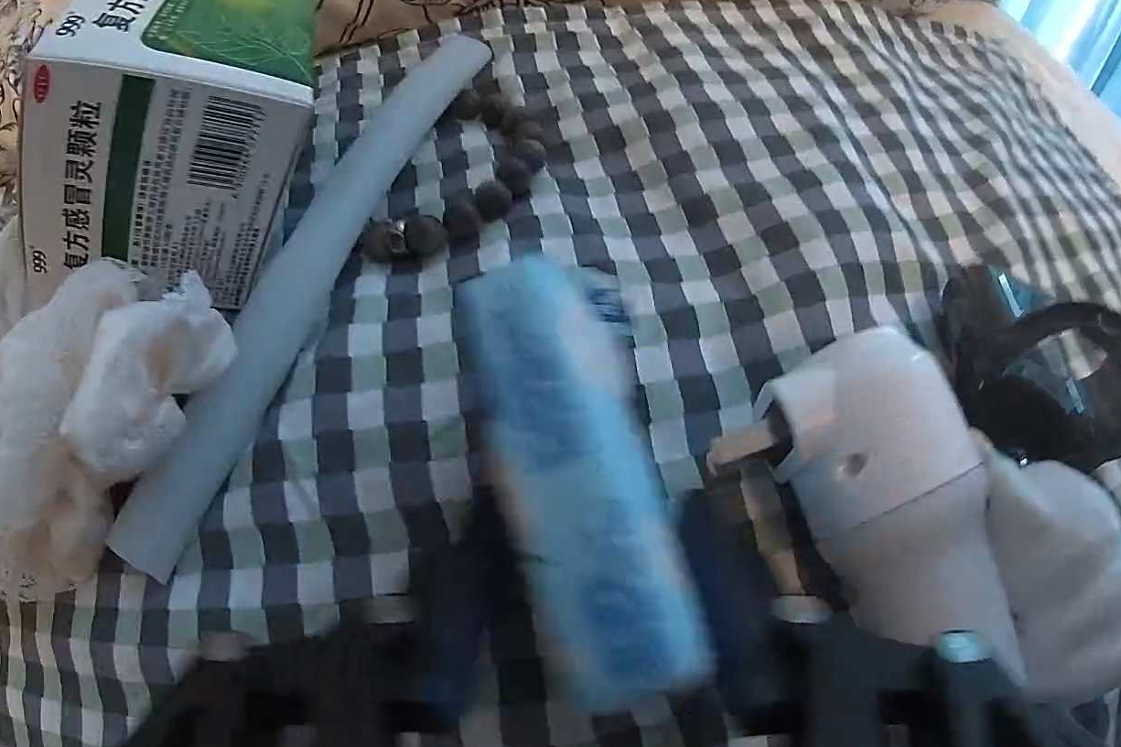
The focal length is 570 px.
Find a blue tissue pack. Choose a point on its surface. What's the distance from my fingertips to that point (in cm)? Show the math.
Where the fingertips would meet: pixel (587, 509), depth ≈ 13.1 cm
Blue tissue pack: pixel (619, 616), depth ≈ 7.4 cm
Forward = object depth − fingertip depth = 7.4 − 13.1 = -5.7 cm
Right of the fingertips ≈ 0.5 cm
Down from the fingertips ≈ 0.1 cm
Distance = √(forward² + right² + down²) = √((-5.7)² + 0.5² + 0.1²) = 5.7 cm
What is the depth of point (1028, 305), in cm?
11.8
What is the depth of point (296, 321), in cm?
13.7
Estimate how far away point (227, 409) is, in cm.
12.1
